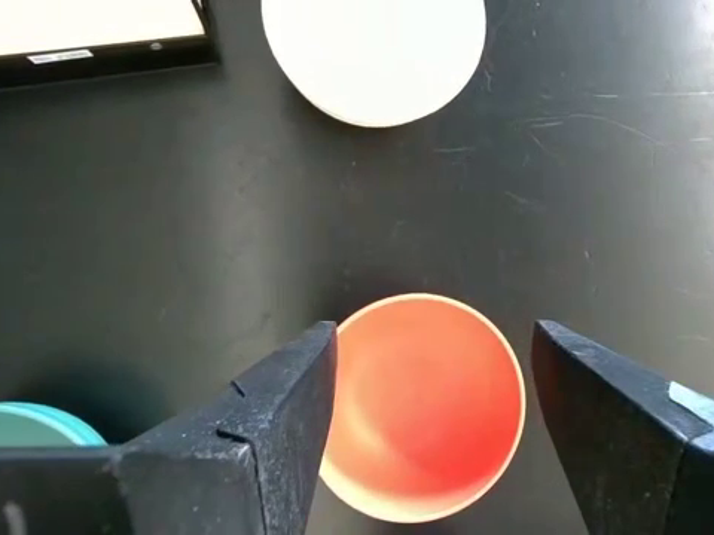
[request] Depth-wise, which is further back, point column 368, row 198 or point column 438, row 303? Reply in plain English.
[reply] Of point column 368, row 198 and point column 438, row 303, the one farther from the camera is point column 368, row 198.
[request] What is the Euclidean distance between point column 143, row 225 and point column 521, row 49 in inches? Reply in plain English.
[reply] The segment joining point column 143, row 225 and point column 521, row 49 has a length of 13.3 inches.
[request] Measure point column 438, row 303 to point column 5, row 55, straight line. (Unit: inches) Reply in plain English.
[reply] Point column 438, row 303 and point column 5, row 55 are 12.6 inches apart.
